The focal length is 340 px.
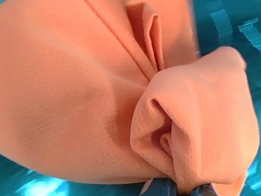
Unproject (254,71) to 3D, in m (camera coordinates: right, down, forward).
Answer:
(0.126, -0.027, 0.332)

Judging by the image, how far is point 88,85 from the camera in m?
0.149

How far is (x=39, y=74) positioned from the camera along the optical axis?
0.153 meters

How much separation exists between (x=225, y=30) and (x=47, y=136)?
0.768 feet

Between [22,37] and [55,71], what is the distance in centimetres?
2.0

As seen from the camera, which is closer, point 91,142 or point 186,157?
point 186,157

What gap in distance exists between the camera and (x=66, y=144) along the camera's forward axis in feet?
0.489

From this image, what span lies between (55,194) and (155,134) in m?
0.201

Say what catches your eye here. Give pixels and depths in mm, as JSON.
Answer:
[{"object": "orange shirt", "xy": [69, 84], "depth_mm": 151}]

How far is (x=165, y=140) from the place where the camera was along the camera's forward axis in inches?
5.08

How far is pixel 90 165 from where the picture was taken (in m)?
0.146

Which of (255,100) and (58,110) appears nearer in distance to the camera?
(58,110)

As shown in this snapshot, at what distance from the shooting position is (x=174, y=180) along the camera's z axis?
0.122 m

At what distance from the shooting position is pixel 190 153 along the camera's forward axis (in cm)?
11.8

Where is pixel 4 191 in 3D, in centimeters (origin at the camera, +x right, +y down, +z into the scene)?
(-10.5, 7.9, 29.9)

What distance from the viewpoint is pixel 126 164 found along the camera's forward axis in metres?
0.140

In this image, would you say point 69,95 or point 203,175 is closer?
point 203,175

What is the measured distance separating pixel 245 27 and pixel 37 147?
25.4 centimetres
